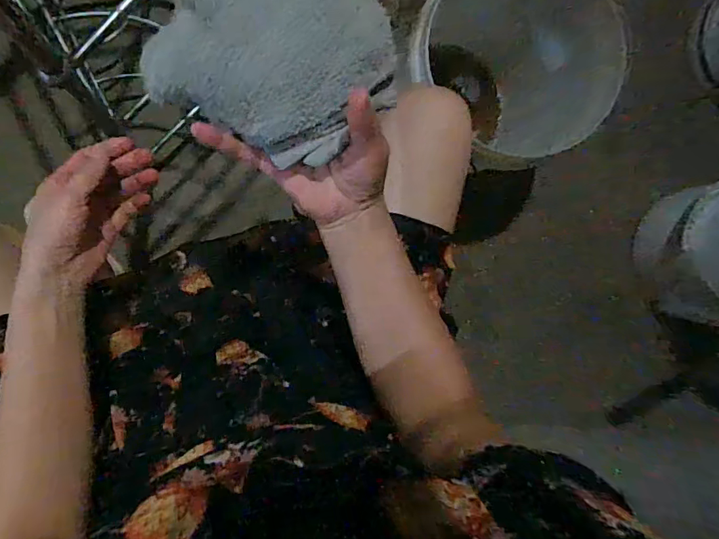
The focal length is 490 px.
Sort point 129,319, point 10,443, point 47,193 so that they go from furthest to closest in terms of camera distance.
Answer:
point 129,319 > point 47,193 > point 10,443

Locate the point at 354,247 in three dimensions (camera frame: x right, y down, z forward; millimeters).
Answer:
(-5, -19, 423)

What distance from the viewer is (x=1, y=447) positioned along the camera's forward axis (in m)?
0.325

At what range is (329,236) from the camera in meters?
0.426

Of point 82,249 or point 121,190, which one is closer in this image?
point 82,249

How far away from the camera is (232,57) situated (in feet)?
1.044

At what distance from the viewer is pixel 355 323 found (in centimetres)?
44.4

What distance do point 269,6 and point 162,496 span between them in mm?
301

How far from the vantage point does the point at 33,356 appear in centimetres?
34.8

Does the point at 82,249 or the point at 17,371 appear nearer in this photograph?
the point at 17,371

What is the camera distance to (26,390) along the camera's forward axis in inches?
13.46

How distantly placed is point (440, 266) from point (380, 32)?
0.264 m

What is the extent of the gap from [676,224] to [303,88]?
0.452 metres

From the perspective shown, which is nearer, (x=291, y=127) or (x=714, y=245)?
(x=291, y=127)

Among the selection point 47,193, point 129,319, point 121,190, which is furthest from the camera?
point 129,319

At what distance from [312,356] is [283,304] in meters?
0.076

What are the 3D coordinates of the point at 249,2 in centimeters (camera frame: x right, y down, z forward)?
(-7.0, -17.0, 30.5)

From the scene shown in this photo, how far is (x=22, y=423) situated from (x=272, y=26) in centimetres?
33.8

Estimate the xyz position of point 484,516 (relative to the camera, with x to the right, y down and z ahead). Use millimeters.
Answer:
(57, 115, 242)

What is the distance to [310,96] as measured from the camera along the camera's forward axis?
34.0 cm

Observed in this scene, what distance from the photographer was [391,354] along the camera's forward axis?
0.433 meters

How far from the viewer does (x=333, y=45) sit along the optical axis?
12.88 inches

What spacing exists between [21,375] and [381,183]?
318 millimetres
